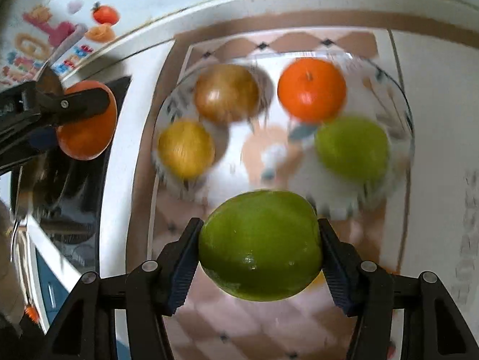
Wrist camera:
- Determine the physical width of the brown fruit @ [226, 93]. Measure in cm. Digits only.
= 6.3
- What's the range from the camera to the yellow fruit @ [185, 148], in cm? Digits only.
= 19.3
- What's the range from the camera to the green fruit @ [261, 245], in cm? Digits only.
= 8.7
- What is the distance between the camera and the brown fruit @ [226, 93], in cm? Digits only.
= 18.5
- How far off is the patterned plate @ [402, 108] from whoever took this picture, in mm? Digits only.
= 166
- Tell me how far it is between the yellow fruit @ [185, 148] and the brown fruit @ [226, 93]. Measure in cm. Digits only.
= 6.1
